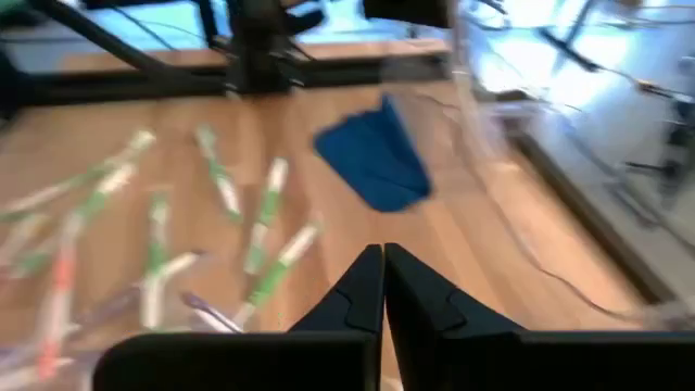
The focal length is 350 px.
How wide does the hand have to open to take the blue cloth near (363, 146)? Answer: Approximately 10.9cm.
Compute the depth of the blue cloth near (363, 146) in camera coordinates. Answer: Depth: 50.7cm.
